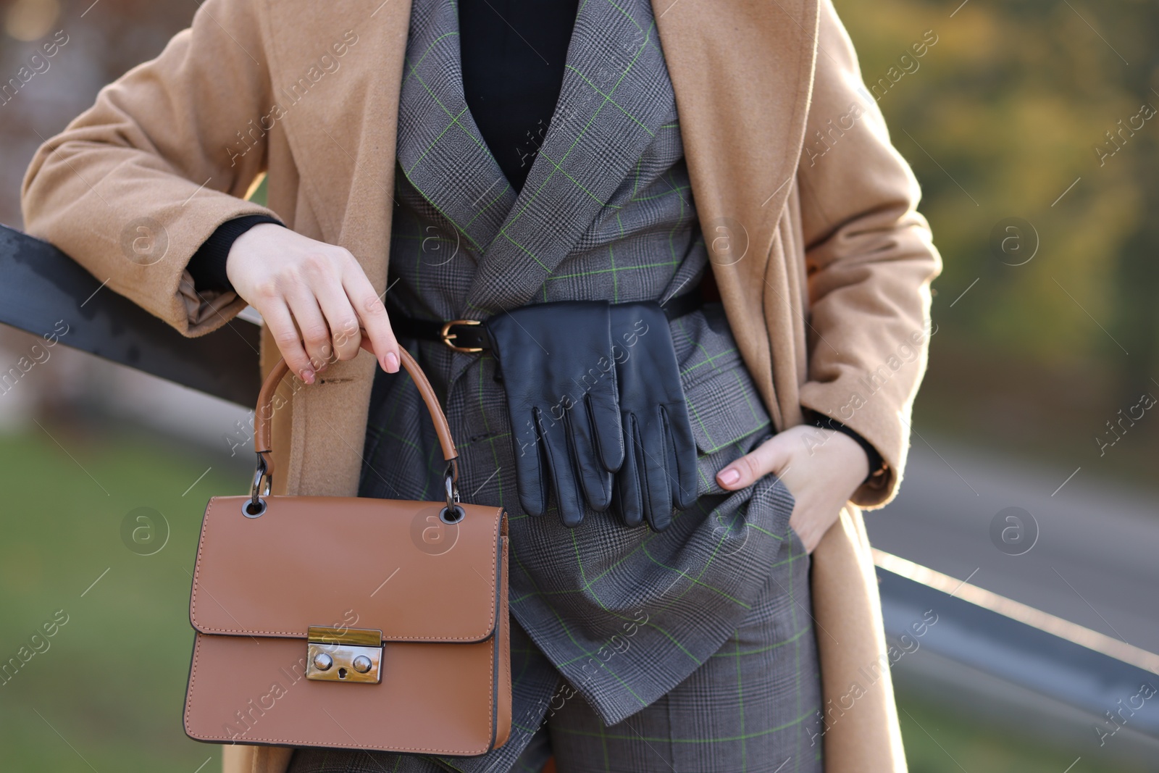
> Give me the range from the camera to the suit belt seen at x=484, y=340. Give it in cm.
95.8 cm.
> Need depth of the black leather glove seen at x=650, y=419 from the camera. Give it in cm.
94.4 cm.
> Checking: how far is the handbag flap seen at x=347, y=568 from my camera right now (cm)?
87.6 cm.
> Give the depth of the gold metal clasp seen at x=343, y=654 relative to the camera. Give it in cm.
86.4 cm.
